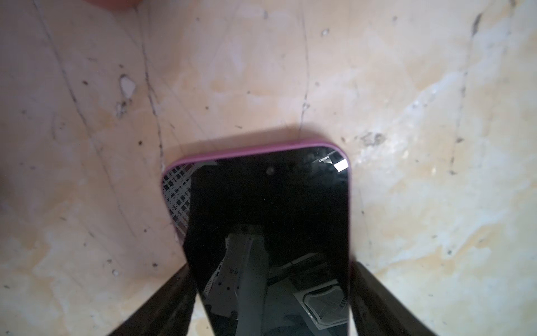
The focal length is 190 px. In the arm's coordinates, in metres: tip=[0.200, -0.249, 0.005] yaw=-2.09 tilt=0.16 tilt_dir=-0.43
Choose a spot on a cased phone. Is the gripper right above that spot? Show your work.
Cased phone: pixel (261, 203)
Going straight down, the gripper lands at: (271, 275)
Error right in the picture ~ -0.003 m
Error up in the picture ~ 0.042 m
Picture right, in the arm's axes = (cos(yaw), sin(yaw)) = (cos(-2.09), sin(-2.09)) = (-0.496, -0.868)
Picture up, in the arm's axes = (-sin(yaw), cos(yaw)) = (0.868, -0.496)
Move = error right * picture right + error up * picture up = -0.003 * (-0.496, -0.868) + 0.042 * (0.868, -0.496) = (0.038, -0.018) m
Target = tip + move = (0.200, -0.249) + (0.038, -0.018) = (0.238, -0.267) m
Distance to move = sqrt(0.038**2 + (-0.018)**2) = 0.042 m
Lined up (within 0.02 m)? 0.042 >= 0.02, so no
